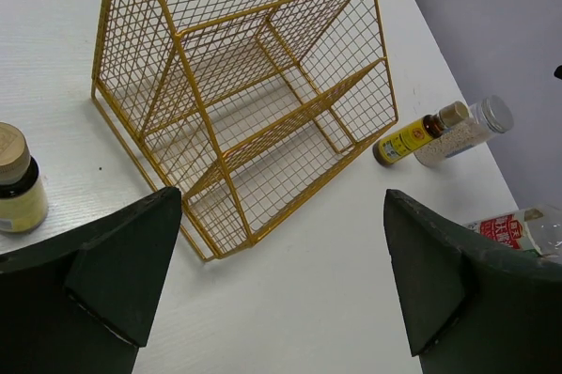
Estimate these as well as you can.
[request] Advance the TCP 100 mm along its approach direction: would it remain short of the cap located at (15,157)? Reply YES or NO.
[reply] NO
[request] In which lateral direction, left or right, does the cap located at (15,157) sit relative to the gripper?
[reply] left
